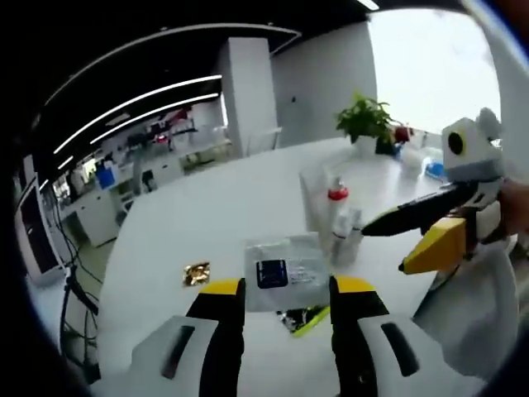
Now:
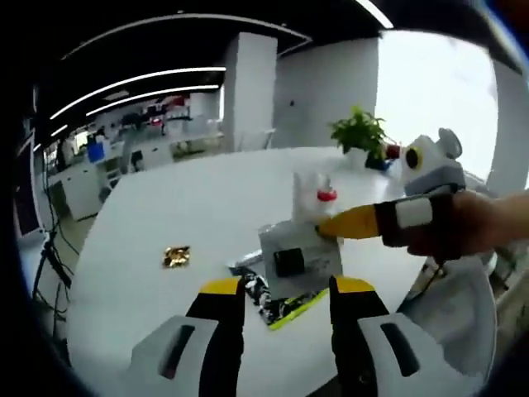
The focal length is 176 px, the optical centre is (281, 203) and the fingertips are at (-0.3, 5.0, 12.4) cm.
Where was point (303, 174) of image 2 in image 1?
[311, 175]
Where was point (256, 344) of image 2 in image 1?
[278, 350]
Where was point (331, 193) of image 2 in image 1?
[342, 191]
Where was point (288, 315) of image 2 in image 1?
[310, 321]
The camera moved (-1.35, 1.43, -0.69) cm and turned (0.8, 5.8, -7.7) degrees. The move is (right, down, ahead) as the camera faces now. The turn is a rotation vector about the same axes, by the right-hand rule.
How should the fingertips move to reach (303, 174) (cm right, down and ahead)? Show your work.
Match in image 1: (311, 175)
Lens distortion: small
With the camera's turn undone = (311, 175) rotated by (-0.8, -5.8, 7.7) degrees = (296, 181)
Parallax in x = 296 - 303 = -7 px, too small to triangulate
Depth: about 27.5 cm
Right of the camera: about 3.5 cm
Down from the camera: about -4.7 cm
Offset = (right, down, depth) - fingertips = (3.5, -4.7, 27.5) - (-0.3, 5.0, 12.4) = (3.8, -9.7, 15.1) cm
Between the fingers? no
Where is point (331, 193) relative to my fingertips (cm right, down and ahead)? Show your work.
Match in image 1: (342, 191)
Lens distortion: small
With the camera's turn undone = (342, 191) rotated by (-0.8, -5.8, 7.7) degrees = (324, 201)
Parallax in y = 201 - 193 = 8 px, too small to triangulate
Depth: about 32.3 cm
Right of the camera: about 9.5 cm
Down from the camera: about -1.8 cm
Offset = (right, down, depth) - fingertips = (9.5, -1.8, 32.3) - (-0.3, 5.0, 12.4) = (9.8, -6.8, 19.9) cm
Between the fingers? no
